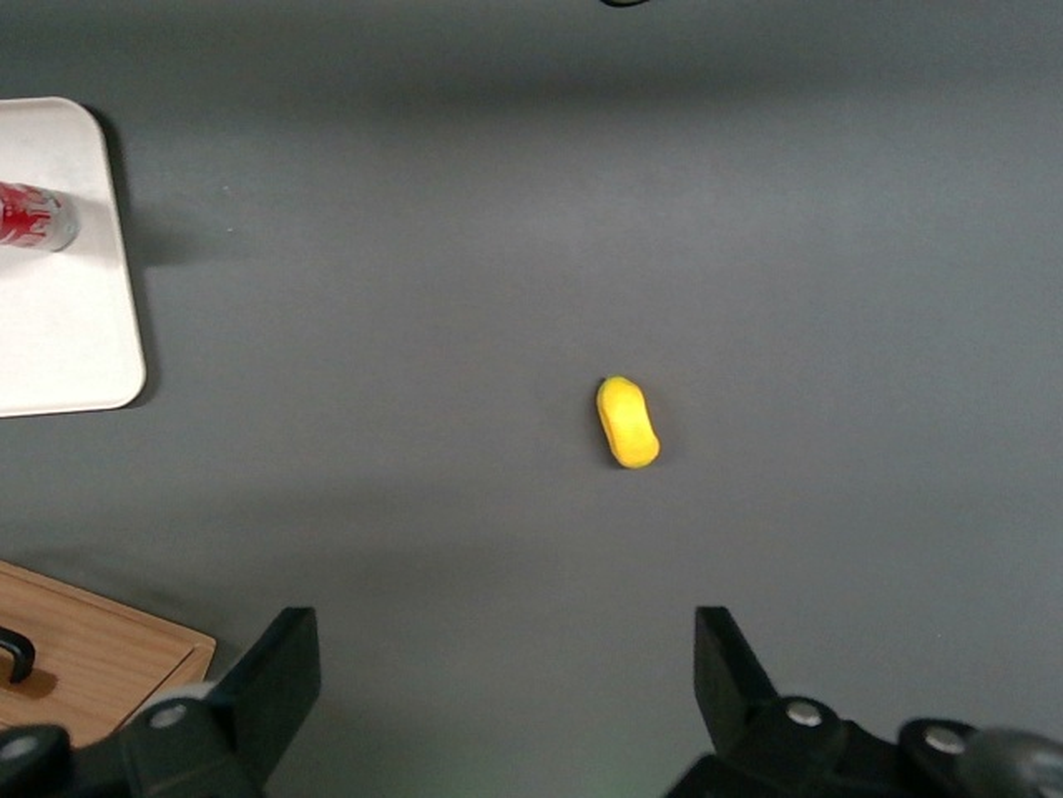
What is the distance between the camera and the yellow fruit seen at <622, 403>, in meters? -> 0.559 m.
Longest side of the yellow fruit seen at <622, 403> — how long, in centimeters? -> 8.5 cm.
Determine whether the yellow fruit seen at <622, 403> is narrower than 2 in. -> Yes.
